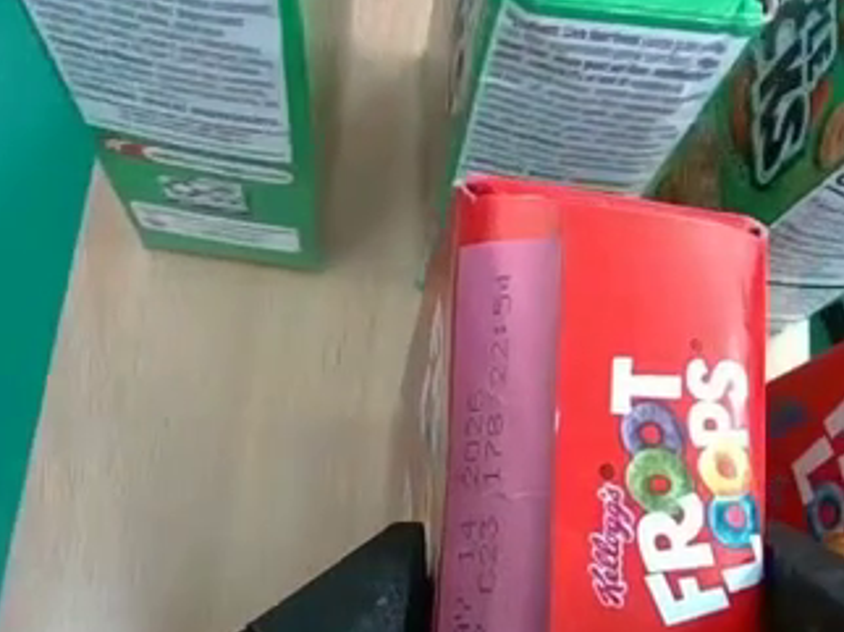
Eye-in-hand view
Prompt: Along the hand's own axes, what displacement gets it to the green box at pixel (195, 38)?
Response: 5.9 cm to the left; 6.5 cm up; 4.1 cm forward

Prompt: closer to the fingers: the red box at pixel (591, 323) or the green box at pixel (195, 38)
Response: red box

